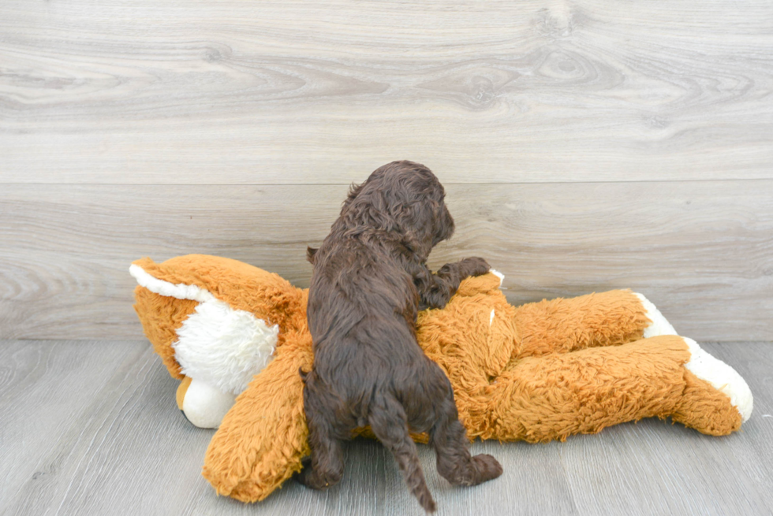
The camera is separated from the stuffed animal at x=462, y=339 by 73.4 centimeters.
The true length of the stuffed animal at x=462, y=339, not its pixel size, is 60.0 centimeters.
